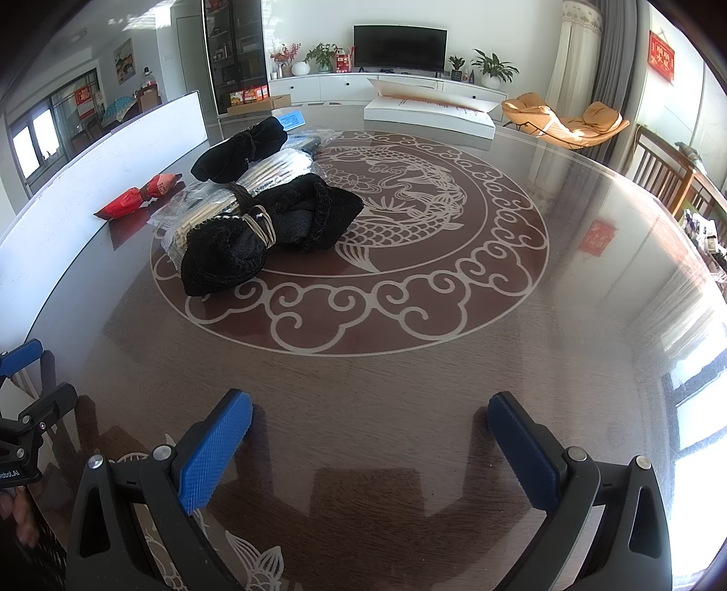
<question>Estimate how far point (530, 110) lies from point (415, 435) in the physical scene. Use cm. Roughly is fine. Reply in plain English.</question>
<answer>About 198 cm.</answer>
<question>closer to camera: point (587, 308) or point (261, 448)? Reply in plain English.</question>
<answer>Point (261, 448).</answer>
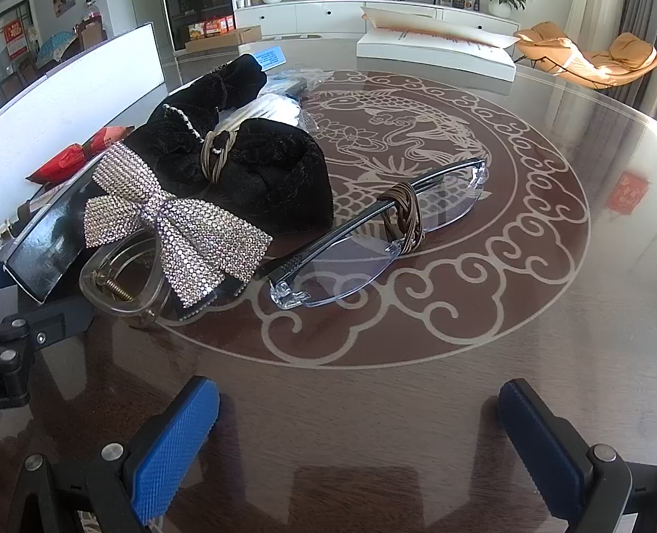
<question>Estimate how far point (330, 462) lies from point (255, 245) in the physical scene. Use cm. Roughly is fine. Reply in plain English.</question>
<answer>About 8 cm.</answer>
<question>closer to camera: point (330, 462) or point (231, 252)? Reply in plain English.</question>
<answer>Point (330, 462).</answer>
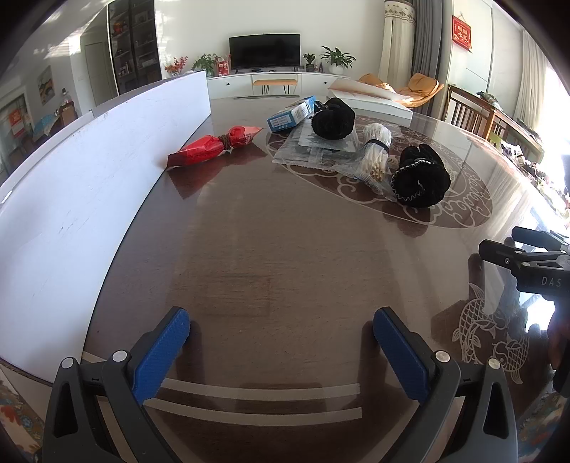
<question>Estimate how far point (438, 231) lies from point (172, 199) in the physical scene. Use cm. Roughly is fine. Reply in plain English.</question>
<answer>About 25 cm.</answer>
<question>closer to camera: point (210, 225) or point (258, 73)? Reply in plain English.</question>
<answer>Point (210, 225).</answer>
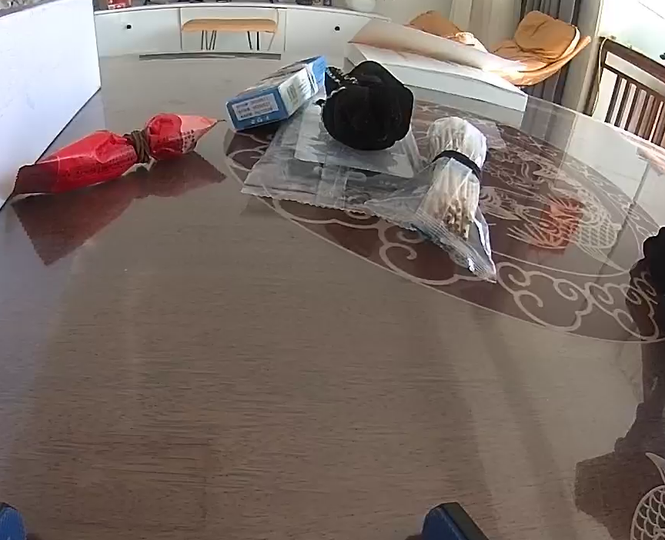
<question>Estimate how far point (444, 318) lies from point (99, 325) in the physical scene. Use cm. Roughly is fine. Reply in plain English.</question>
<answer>About 13 cm.</answer>
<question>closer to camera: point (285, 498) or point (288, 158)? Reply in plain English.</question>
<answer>Point (285, 498).</answer>
